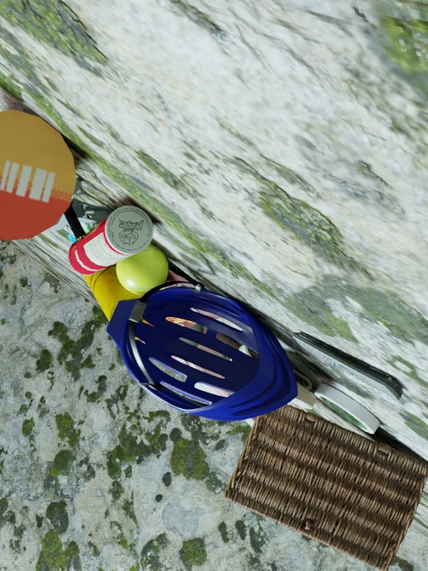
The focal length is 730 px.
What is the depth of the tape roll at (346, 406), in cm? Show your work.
Opposite edges: (318, 385), (377, 428)
True size across the line of sight ≈ 10.0 cm
Apparent size = √((377 - 318)² + (428 - 385)²) = 73 px
Depth = focal length × true size / apparent size = 730 × 10.0 / 73 = 100.0 cm
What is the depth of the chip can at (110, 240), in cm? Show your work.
Opposite edges: (68, 260), (150, 219)
True size across the line of sight ≈ 10.9 cm
Apparent size = √((150 - 68)² + (260 - 219)²) = 92 px
Depth = focal length × true size / apparent size = 730 × 10.9 / 92 = 86.5 cm
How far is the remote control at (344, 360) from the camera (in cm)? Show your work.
Opposite edges: (300, 331), (403, 392)
True size across the line of sight ≈ 12.2 cm
Apparent size = √((403 - 300)² + (392 - 331)²) = 120 px
Depth = focal length × true size / apparent size = 730 × 12.2 / 120 = 74.2 cm
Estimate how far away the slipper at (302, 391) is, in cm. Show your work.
Opposite edges: (233, 346), (314, 404)
True size across the line of sight ≈ 14.3 cm
Apparent size = √((314 - 233)² + (404 - 346)²) = 100 px
Depth = focal length × true size / apparent size = 730 × 14.3 / 100 = 104.4 cm
